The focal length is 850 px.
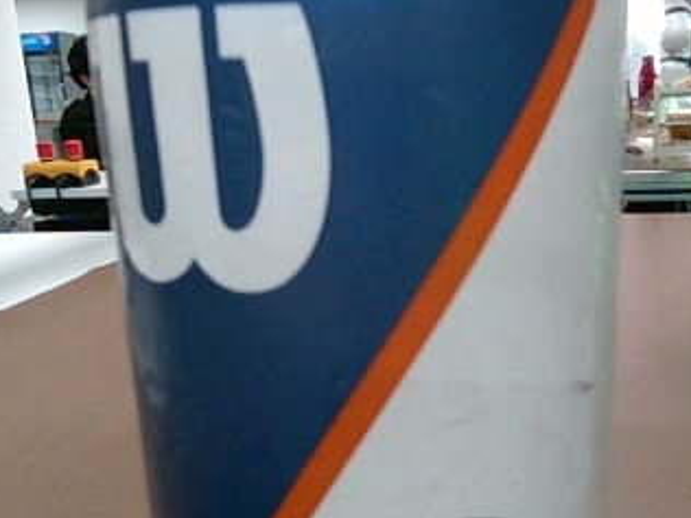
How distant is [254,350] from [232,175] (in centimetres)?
2.0

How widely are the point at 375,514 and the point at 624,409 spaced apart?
0.39 m

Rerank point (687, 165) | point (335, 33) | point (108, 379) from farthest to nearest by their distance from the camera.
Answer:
1. point (687, 165)
2. point (108, 379)
3. point (335, 33)

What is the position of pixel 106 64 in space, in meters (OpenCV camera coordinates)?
(-0.028, -0.022, 0.104)

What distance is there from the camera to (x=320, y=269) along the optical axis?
95mm

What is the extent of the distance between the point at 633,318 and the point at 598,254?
56.0cm

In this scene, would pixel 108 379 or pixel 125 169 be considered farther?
pixel 108 379

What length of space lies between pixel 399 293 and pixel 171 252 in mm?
28

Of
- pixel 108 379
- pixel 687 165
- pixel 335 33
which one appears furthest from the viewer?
pixel 687 165

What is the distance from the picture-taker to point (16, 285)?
36.13 inches

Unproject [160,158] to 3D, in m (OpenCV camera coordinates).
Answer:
(-0.021, -0.011, 0.100)

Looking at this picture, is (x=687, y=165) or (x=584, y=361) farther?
(x=687, y=165)

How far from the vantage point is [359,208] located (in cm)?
9.3

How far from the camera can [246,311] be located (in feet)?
0.32

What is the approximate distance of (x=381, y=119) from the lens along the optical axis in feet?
0.30

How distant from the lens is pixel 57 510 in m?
0.40

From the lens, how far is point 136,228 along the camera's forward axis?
107 mm

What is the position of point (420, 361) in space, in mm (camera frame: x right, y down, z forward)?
(9, 12, 96)

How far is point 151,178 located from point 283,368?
0.03m

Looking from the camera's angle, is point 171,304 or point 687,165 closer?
point 171,304

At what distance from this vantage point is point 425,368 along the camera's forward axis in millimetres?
96

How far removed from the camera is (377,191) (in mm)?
92
